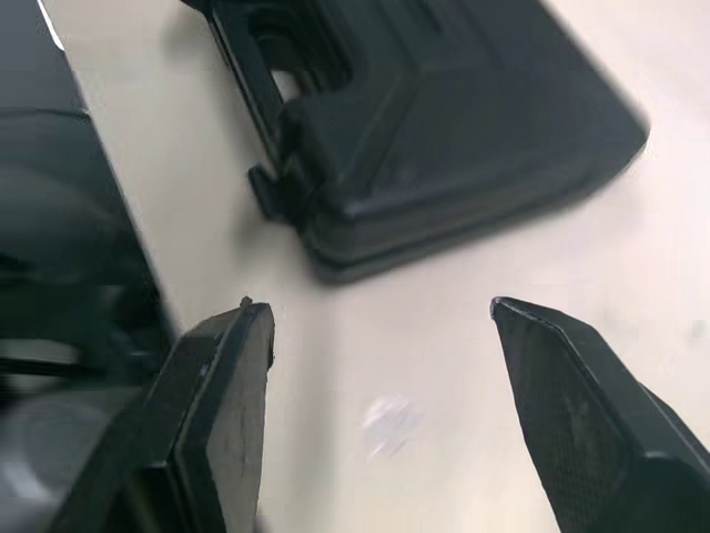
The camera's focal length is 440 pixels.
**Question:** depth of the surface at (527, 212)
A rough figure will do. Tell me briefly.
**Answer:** Approximately 23 centimetres.

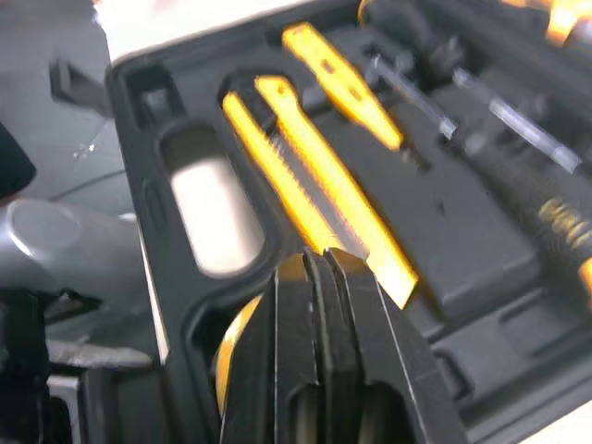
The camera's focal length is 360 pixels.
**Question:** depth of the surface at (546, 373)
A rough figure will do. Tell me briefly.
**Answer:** Approximately 10 centimetres.

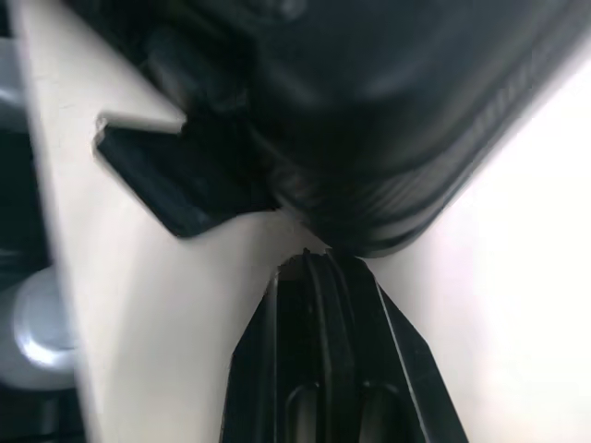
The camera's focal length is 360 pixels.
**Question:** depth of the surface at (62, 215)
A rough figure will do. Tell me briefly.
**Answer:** Approximately 12 centimetres.

